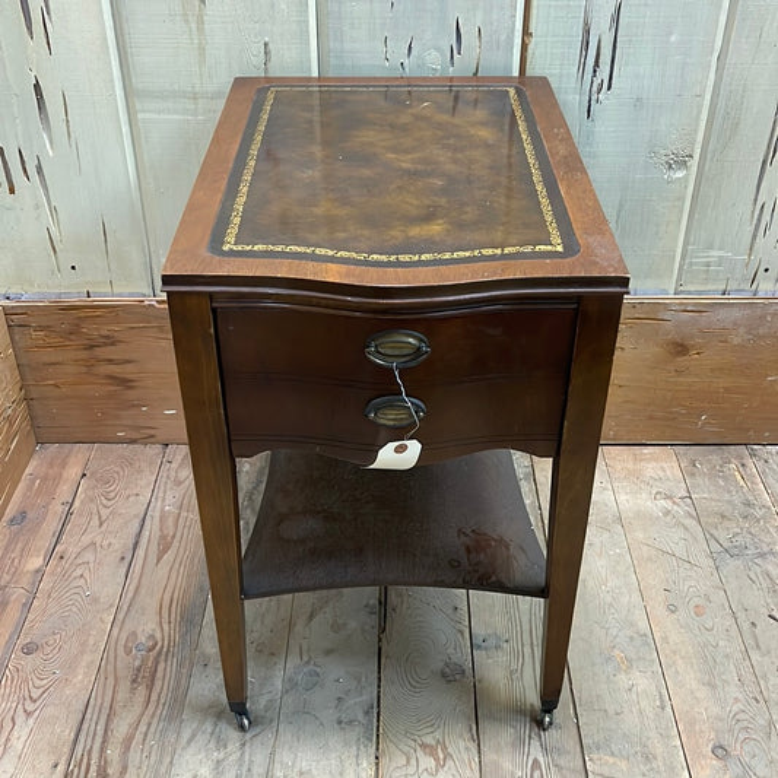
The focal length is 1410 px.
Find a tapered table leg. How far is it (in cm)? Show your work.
Position in the image: (212, 482)
Endpoints: (189, 292), (244, 727)
Apparent size = √((244 − 189)² + (727 − 292)²) = 438 px
Actual size ≈ 46.0 cm
Distance from the camera = focal length × actual size ÷ apparent size = 1410 × 46.0 ÷ 438 = 148.1 cm
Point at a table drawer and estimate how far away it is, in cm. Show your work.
Position in the image: (444, 374)
Endpoints: (222, 380), (567, 377)
Apparent size = √((567 − 222)² + (380 − 377)²) = 345 px
Actual size ≈ 34.5 cm
Distance from the camera = focal length × actual size ÷ apparent size = 1410 × 34.5 ÷ 345 = 141.0 cm
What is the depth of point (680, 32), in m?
1.784
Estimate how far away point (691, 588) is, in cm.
189.7
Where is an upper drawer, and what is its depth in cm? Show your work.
Position in the image: (353, 333)
Endpoints: (219, 345), (569, 342)
Apparent size = √((569 − 219)² + (345 − 342)²) = 350 px
Actual size ≈ 34.5 cm
Distance from the camera = focal length × actual size ÷ apparent size = 1410 × 34.5 ÷ 350 = 139.0 cm
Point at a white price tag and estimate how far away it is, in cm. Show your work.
Position in the image: (397, 456)
Endpoints: (367, 467), (421, 448)
Apparent size = √((421 − 367)² + (467 − 448)²) = 57 px
Actual size ≈ 5.9 cm
Distance from the camera = focal length × actual size ÷ apparent size = 1410 × 5.9 ÷ 57 = 145.9 cm
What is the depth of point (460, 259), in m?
1.363
